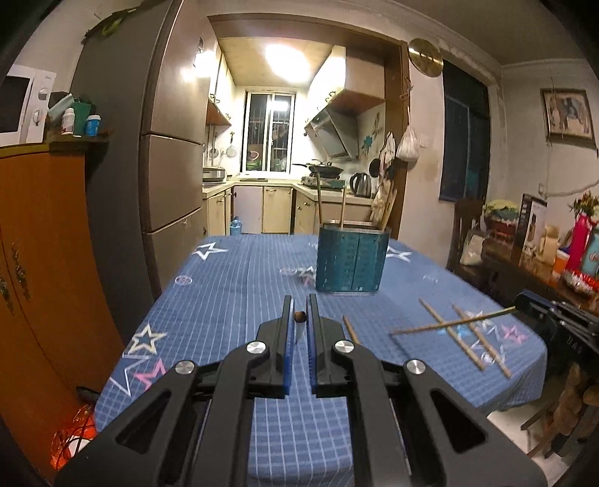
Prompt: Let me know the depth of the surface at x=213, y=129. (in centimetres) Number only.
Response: 291.3

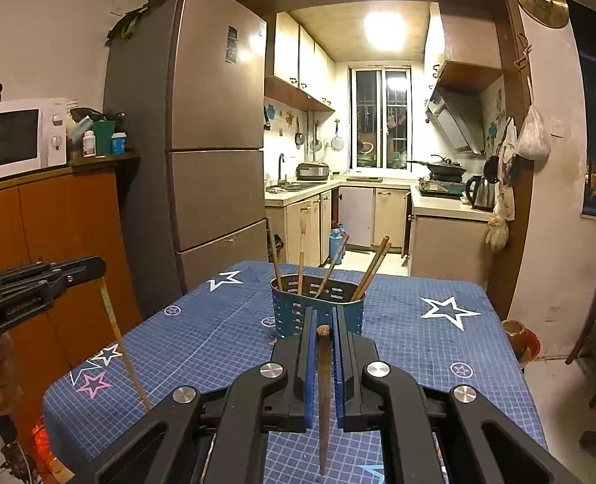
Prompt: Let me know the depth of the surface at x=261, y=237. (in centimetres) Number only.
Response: 140.7

